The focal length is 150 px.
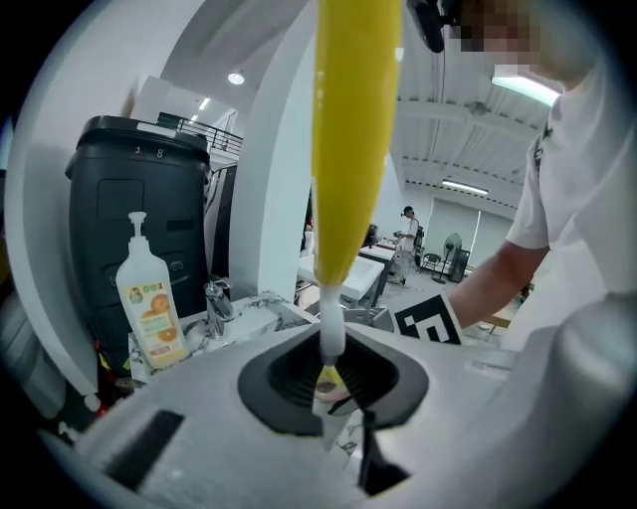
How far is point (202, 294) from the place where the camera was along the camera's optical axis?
1.945 ft

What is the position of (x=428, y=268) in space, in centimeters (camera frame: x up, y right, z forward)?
(-50.5, 318.3, 397.9)

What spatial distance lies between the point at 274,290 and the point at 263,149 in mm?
516

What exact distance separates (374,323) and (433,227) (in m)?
5.147

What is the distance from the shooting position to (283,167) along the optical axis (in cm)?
44.5

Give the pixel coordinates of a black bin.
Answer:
(121,200)

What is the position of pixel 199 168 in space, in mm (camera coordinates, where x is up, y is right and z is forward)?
(348, -509, 471)

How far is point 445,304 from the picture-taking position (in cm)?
11.5

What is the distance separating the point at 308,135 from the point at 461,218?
5.209m

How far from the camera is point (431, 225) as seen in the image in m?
4.008

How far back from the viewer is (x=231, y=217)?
56.5 centimetres

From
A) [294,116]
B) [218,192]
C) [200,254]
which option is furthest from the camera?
[218,192]

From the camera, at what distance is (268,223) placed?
0.467 m

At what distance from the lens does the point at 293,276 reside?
0.648 m

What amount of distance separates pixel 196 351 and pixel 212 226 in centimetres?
86.7

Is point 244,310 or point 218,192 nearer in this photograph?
point 244,310

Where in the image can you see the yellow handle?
[353, 138]

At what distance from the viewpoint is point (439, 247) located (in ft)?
12.899
